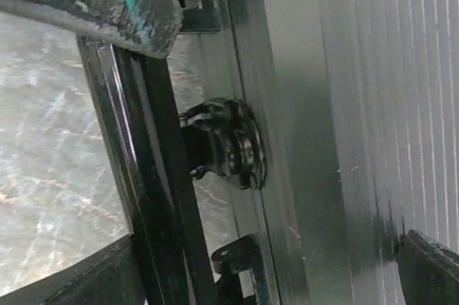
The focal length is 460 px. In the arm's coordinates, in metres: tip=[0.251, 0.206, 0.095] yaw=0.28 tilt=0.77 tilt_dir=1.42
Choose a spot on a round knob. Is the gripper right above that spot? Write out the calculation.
Round knob: pixel (228, 145)
Spot straight below the gripper: (273, 239)
Offset right in the image: about -0.014 m
Offset up in the image: about 0.032 m
Image right, in the arm's axes = (cos(yaw), sin(yaw)) = (cos(0.28), sin(0.28)) = (0.961, 0.276)
Image up, in the arm's axes = (-sin(yaw), cos(yaw)) = (-0.276, 0.961)
Move = offset right * image right + offset up * image up = -0.014 * (0.961, 0.276) + 0.032 * (-0.276, 0.961) = (-0.022, 0.027) m
Target = tip + move = (0.251, 0.206) + (-0.022, 0.027) = (0.229, 0.233) m
Length of the move = sqrt((-0.022)^2 + 0.027^2) = 0.035 m
Lined up (within 0.02 m)? 0.035 >= 0.02, so no
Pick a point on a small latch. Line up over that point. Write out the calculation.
Small latch: pixel (244, 287)
Spot straight below the gripper: (273, 239)
Offset right in the image: about -0.004 m
Offset up in the image: about -0.024 m
Image right, in the arm's axes = (cos(yaw), sin(yaw)) = (cos(0.28), sin(0.28)) = (0.961, 0.276)
Image up, in the arm's axes = (-sin(yaw), cos(yaw)) = (-0.276, 0.961)
Move = offset right * image right + offset up * image up = -0.004 * (0.961, 0.276) + (-0.024) * (-0.276, 0.961) = (0.003, -0.024) m
Target = tip + move = (0.251, 0.206) + (0.003, -0.024) = (0.254, 0.182) m
Length of the move = sqrt(0.003^2 + (-0.024)^2) = 0.024 m
Already lined up (within 0.02 m)? 0.024 >= 0.02, so no
